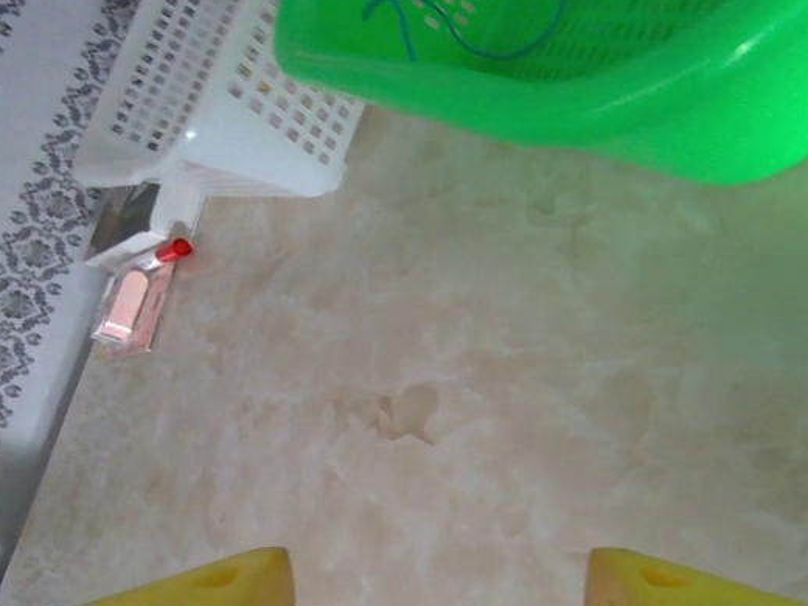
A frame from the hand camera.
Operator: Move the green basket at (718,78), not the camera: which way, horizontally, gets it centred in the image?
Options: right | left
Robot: left
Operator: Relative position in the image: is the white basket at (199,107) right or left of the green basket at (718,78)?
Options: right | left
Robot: left
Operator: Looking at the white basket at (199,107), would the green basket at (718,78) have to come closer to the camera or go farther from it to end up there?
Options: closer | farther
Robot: farther
